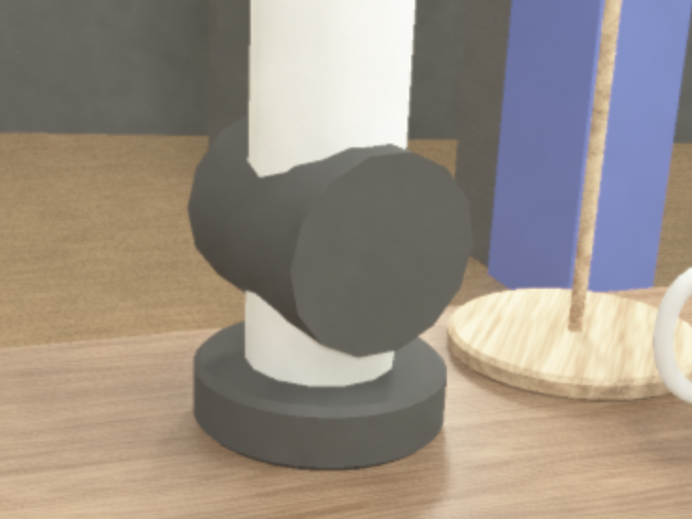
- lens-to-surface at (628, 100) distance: 258.4 cm.
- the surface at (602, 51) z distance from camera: 74.7 cm.
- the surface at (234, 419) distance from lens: 64.7 cm.
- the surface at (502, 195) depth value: 290.7 cm.
